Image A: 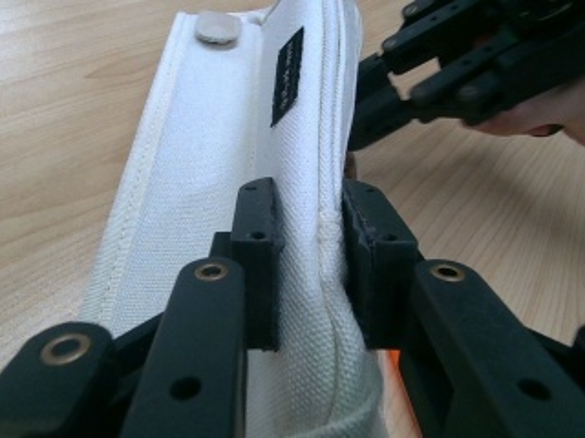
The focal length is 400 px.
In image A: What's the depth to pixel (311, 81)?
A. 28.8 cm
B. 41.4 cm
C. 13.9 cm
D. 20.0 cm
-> C
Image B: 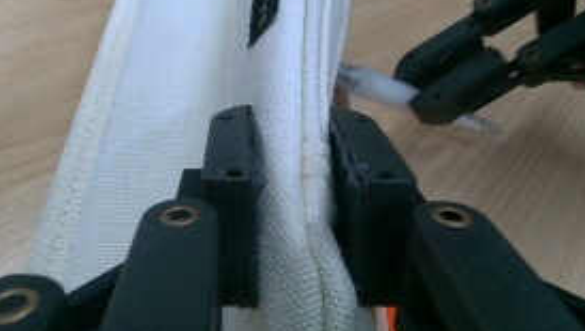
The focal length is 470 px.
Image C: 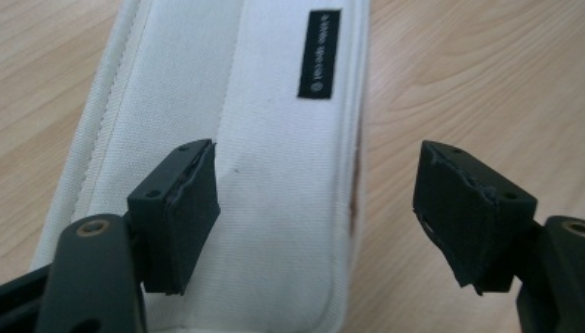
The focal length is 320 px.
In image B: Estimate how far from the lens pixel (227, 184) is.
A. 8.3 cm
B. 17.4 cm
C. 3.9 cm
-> A
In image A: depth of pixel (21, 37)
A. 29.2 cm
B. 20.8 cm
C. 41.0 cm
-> B
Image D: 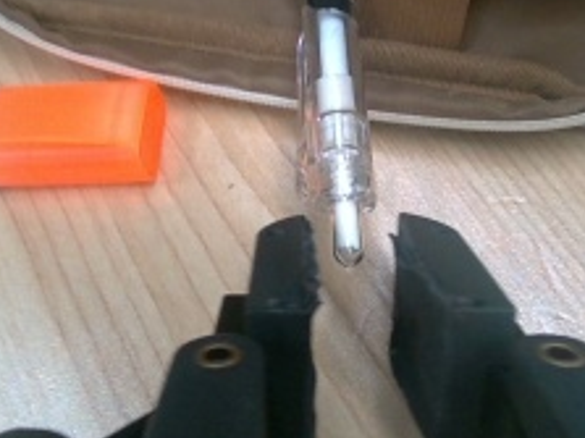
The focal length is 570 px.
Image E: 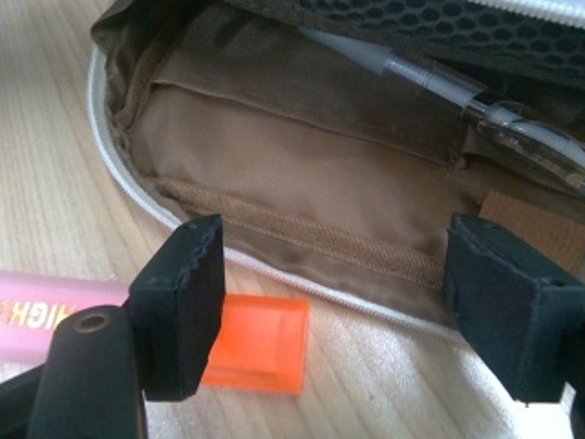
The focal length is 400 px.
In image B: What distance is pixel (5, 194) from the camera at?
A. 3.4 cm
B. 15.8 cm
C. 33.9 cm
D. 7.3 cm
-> B
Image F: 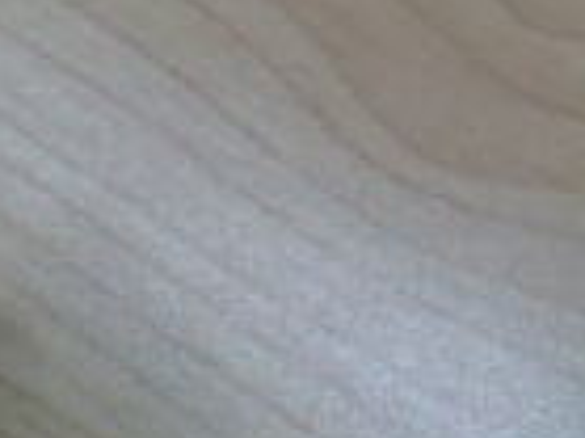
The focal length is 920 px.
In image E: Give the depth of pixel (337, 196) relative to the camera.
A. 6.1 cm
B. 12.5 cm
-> B
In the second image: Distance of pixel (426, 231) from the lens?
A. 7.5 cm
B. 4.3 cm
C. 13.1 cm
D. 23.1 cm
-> A
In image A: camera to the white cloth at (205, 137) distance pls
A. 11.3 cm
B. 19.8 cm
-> B
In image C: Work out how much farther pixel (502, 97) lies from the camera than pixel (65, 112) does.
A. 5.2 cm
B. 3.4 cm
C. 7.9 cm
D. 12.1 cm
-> B
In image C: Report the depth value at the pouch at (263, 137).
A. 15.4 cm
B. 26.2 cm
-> A
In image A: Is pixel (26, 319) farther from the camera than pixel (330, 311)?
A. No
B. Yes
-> B
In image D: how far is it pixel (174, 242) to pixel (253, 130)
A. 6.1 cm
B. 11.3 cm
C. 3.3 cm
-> C
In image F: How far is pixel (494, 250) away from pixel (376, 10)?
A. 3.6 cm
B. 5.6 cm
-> A
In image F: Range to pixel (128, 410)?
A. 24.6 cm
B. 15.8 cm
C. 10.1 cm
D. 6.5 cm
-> C
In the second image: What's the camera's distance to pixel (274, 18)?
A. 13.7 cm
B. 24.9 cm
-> A
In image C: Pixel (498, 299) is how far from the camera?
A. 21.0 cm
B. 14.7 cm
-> B
